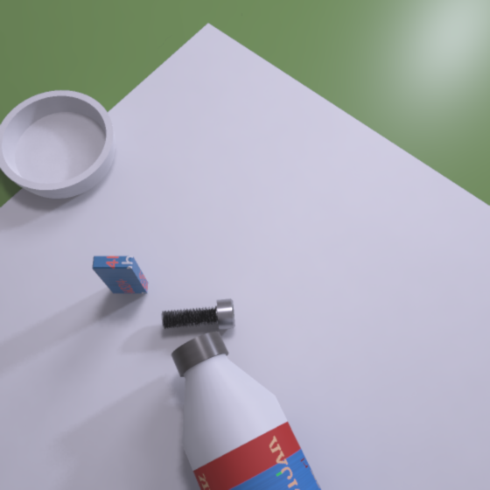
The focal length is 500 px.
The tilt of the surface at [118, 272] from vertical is 1 deg.
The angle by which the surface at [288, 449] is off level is 48 deg.
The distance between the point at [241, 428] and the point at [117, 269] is 11.0 cm.
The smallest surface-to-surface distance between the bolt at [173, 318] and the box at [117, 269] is 1.8 cm.
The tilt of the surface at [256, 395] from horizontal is 51 deg.
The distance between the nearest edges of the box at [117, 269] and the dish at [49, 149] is 6.8 cm.
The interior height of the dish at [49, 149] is 1.5 cm.
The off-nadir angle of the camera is 22 deg.
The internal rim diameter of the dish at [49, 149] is 7.1 cm.
